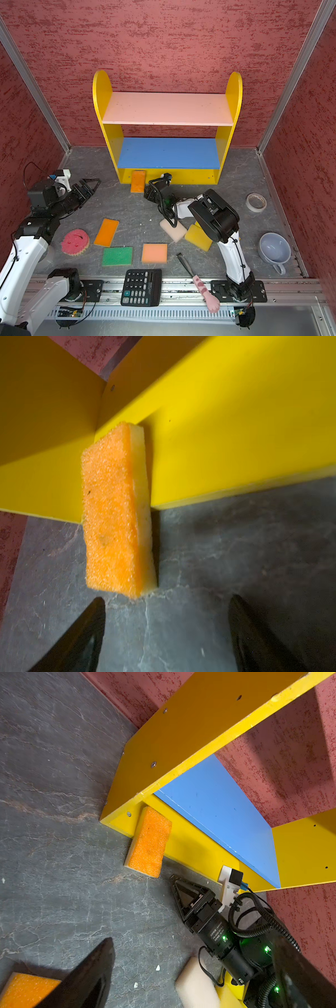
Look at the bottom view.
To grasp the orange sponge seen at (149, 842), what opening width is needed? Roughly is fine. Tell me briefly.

0.07 metres, roughly.

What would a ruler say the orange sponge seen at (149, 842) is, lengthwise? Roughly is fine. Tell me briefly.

Estimated 0.12 metres.

